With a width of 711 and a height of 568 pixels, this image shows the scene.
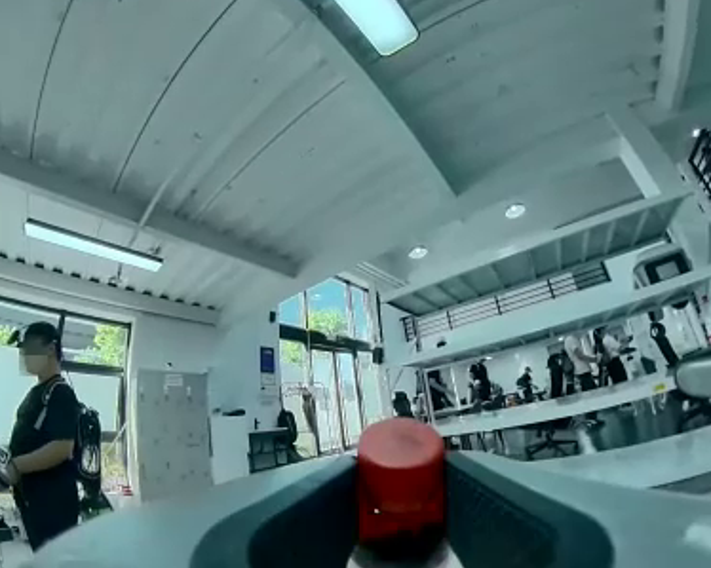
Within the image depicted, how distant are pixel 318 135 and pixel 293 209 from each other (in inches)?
30.27

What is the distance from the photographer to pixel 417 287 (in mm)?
1649

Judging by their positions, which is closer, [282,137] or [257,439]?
[282,137]

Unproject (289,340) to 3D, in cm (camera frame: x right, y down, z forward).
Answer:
(-120.5, 102.9, 514.2)

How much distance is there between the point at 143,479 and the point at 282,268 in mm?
2720

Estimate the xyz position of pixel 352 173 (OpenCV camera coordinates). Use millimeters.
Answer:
(-30, -826, 2101)

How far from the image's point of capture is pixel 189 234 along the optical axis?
7.500 feet

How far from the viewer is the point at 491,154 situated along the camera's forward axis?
1.961m

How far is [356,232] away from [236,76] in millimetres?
1647

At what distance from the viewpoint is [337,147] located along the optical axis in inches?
73.62

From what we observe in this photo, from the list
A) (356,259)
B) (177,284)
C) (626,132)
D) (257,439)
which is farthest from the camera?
(257,439)

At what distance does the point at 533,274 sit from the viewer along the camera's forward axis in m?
1.639

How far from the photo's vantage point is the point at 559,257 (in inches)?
56.59

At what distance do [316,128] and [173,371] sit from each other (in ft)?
10.034

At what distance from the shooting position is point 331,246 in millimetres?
2889

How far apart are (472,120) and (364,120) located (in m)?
0.716

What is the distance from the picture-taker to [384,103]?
1403 mm

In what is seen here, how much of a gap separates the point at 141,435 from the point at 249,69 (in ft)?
11.232

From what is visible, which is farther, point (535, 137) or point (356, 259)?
point (356, 259)

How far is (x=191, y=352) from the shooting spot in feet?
11.831

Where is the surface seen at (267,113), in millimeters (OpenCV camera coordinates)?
(-535, -1016, 1576)

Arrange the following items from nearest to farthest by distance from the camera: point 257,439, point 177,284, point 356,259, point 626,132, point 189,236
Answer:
1. point 626,132
2. point 189,236
3. point 356,259
4. point 177,284
5. point 257,439
